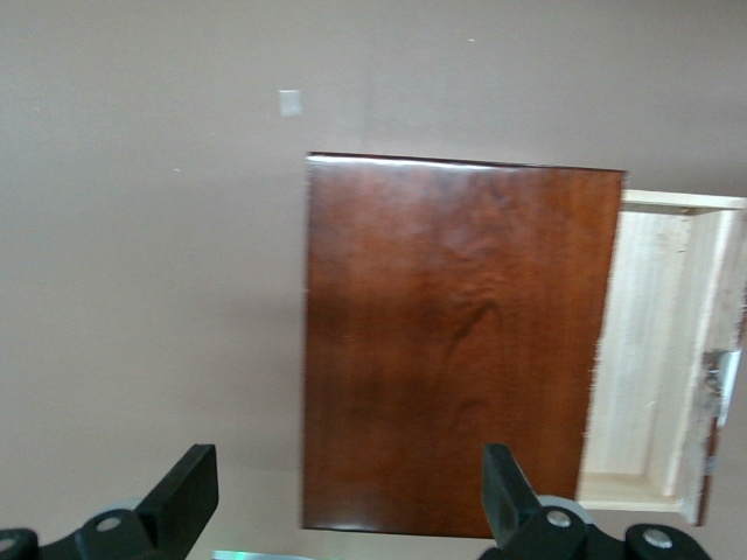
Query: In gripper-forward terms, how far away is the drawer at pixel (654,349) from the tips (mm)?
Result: 317
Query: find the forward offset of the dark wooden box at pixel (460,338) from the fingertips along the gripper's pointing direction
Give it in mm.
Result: 223
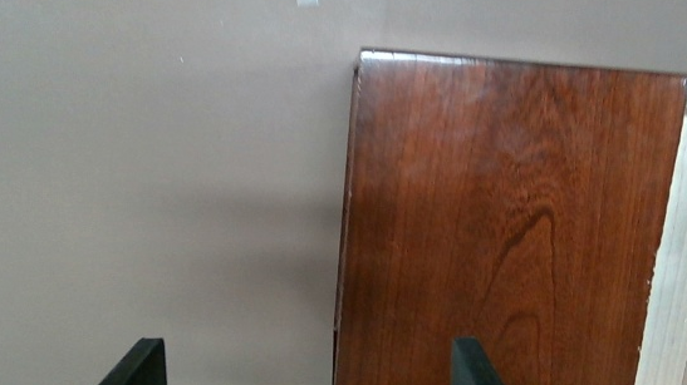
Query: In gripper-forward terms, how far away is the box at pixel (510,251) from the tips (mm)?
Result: 227
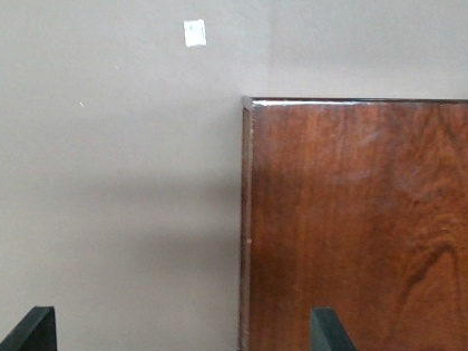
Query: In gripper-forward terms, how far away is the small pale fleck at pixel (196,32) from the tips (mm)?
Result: 380
